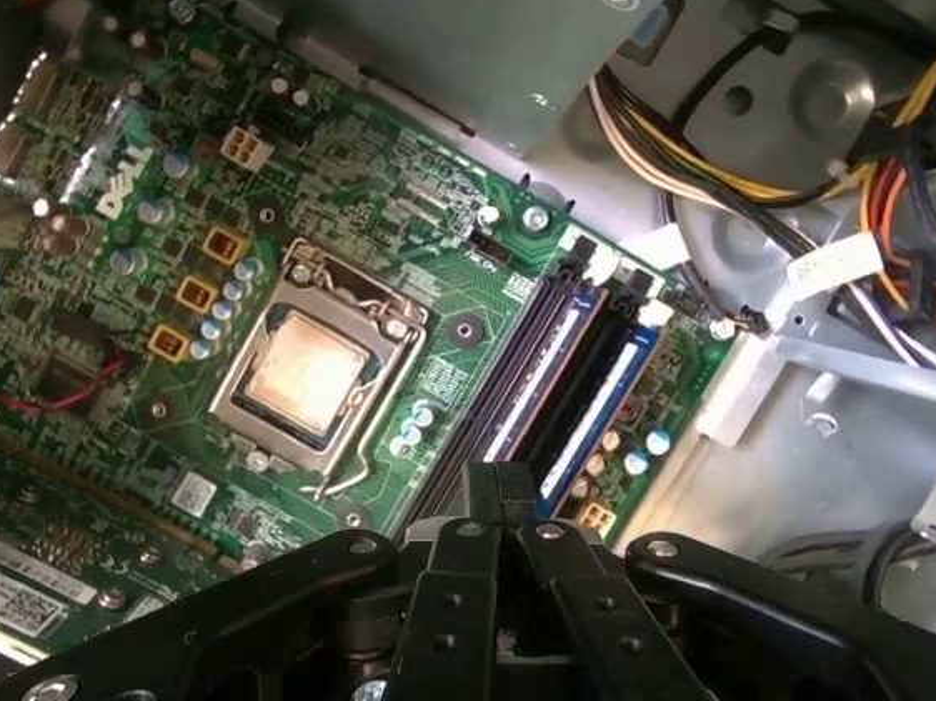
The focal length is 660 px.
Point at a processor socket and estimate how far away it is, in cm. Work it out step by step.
Pixel: (333, 343)
Edge pixels: (270, 452), (367, 277)
Size in the image = √((367 − 270)² + (452 − 277)²) = 200 px
Physical size ≈ 6.6 cm
Distance = focal length × physical size / size in the image = 660 × 6.6 / 200 = 21.8 cm
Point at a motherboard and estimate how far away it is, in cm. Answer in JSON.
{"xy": [273, 308], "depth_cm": 21.4}
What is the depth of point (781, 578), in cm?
10.2
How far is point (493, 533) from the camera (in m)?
0.120
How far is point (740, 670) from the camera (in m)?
0.097
